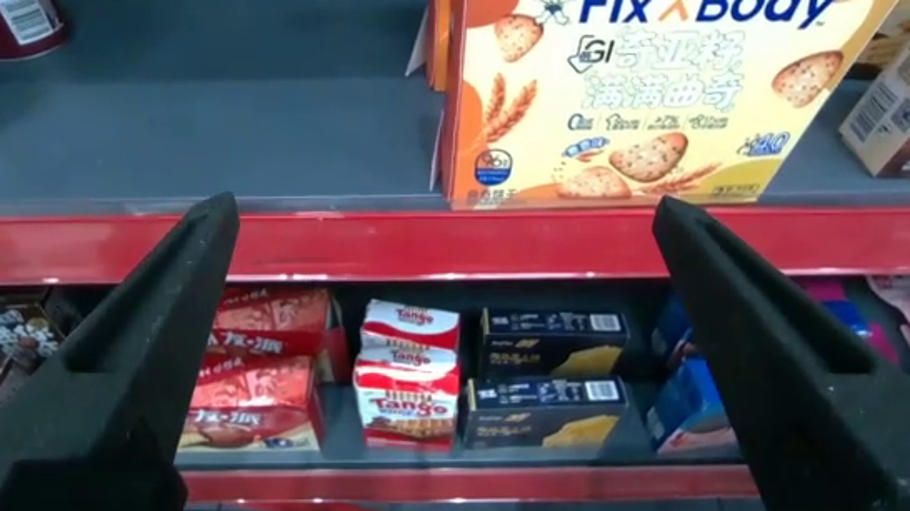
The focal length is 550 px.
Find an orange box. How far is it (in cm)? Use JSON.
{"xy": [659, 42], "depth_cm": 22.7}
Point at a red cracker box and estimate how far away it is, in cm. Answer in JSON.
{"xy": [277, 320], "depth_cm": 59.7}
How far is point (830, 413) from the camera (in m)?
0.070
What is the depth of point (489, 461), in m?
0.660
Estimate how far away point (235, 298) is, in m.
0.610
